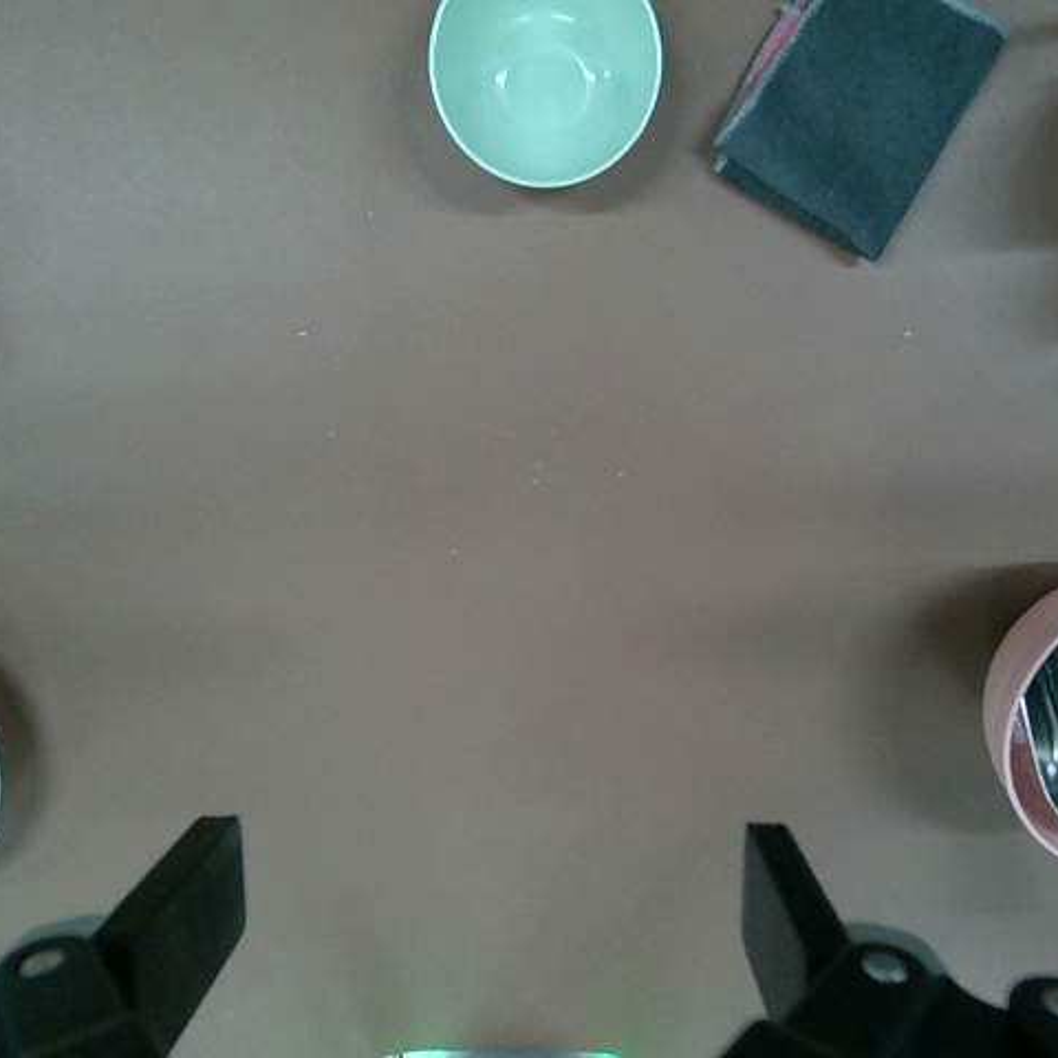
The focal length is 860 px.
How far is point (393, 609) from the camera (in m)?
0.56
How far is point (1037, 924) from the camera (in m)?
0.62
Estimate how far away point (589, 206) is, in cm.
49.3
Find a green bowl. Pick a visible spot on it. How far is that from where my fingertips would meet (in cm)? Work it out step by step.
Where the fingertips would meet: pixel (500, 843), depth ≈ 16.4 cm
Green bowl: pixel (543, 82), depth ≈ 46.6 cm
Forward = object depth - fingertip depth = 46.6 - 16.4 = 30.2 cm
Right of the fingertips ≈ 0.4 cm
Down from the fingertips ≈ -30.7 cm
Distance = sqrt(forward^2 + right^2 + down^2) = sqrt(30.2^2 + 0.4^2 + (-30.7)^2) = 43.1 cm
